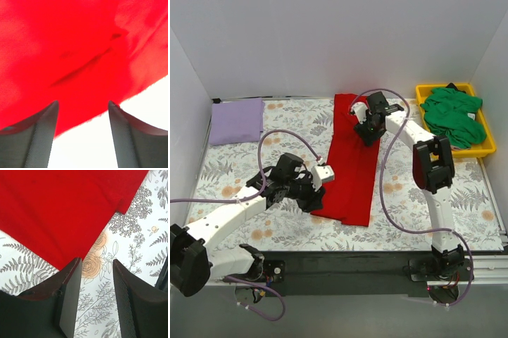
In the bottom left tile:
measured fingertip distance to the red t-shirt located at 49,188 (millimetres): 139
